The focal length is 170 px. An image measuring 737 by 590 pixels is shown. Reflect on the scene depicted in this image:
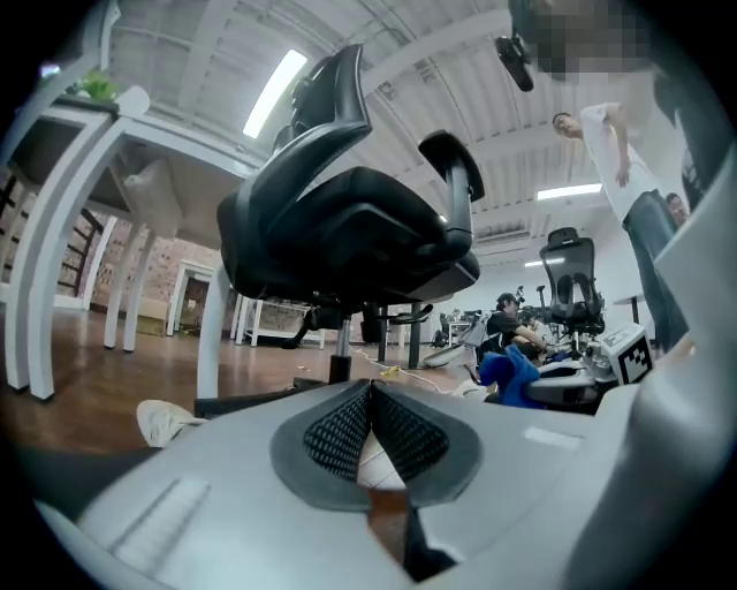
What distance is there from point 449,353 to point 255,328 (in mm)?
2052

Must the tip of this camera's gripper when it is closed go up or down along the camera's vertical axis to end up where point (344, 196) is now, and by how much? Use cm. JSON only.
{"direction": "up", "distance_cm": 17.6}

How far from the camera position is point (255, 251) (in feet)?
0.702

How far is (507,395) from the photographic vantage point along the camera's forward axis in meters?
0.176

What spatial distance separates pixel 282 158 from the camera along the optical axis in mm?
192

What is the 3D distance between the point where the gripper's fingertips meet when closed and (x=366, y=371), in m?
1.294

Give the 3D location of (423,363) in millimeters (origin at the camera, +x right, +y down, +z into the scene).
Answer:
(566, 704, 1631)

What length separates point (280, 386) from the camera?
0.705m

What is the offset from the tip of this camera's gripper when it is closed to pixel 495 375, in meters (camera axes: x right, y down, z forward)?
(0.175, 0.063, 0.090)

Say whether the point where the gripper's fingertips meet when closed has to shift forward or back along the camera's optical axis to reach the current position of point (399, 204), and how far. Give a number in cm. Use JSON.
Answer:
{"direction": "forward", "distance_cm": 10.4}

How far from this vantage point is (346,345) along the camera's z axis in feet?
1.316

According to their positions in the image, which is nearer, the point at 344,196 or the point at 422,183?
the point at 344,196

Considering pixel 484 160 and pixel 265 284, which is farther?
pixel 484 160

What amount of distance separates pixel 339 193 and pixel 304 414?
22.7 cm

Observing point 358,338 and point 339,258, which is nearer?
point 339,258

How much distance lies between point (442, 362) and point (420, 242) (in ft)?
5.183

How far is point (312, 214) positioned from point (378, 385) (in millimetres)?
213

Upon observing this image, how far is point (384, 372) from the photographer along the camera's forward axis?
125.3 cm

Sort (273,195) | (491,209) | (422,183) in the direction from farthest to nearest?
(491,209), (422,183), (273,195)

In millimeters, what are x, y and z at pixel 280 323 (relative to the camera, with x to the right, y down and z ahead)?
(-1356, 465, 2541)

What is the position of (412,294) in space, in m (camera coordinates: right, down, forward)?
(0.114, 0.002, 0.422)

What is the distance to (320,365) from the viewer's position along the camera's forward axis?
1300 millimetres

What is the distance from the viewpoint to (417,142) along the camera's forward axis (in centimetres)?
210.8

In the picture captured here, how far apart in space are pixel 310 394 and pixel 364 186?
0.736ft

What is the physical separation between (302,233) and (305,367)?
120.8 cm

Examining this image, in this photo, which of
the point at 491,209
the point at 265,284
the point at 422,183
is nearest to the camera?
the point at 265,284

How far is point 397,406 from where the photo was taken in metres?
0.078
